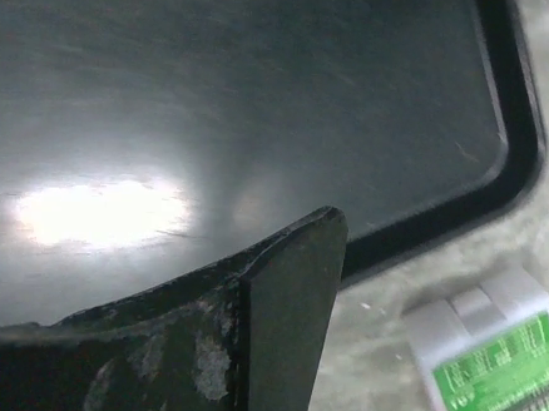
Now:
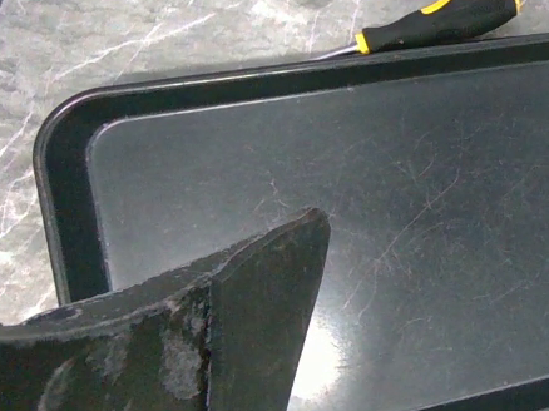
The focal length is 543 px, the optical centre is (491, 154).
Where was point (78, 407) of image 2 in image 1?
on the gripper
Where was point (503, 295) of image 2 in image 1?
[350, 125]
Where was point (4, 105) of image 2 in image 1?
out of view
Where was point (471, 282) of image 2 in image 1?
[307, 114]
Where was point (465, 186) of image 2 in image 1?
out of view
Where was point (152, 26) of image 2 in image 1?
out of view
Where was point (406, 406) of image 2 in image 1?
hidden
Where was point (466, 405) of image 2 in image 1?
hidden
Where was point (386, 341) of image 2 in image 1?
[204, 198]
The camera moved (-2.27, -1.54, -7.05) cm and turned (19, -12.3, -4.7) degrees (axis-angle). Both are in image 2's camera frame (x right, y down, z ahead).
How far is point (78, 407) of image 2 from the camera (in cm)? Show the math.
In image 1: it moves with the camera, so can't triangulate
Depth by eye: about 6.0 cm
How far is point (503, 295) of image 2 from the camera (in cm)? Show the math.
In image 1: (350, 125)
Lens distortion: small
Corrected for the turn = (350, 125) rotated by (-19, 12.3, 4.7) degrees = (463, 301)
Shift in x = 463 - 503 = -40 px
Pixels from centre = 463 - 491 = -28 px
Depth = (focal length * move right - pixels from centre * move ahead) / shift = (543 * (-2.27) - (-28) * (-7.05)) / (-40) = (-1232.61 - 197.4) / (-40) = -1430.01 / (-40) = 35.8 cm
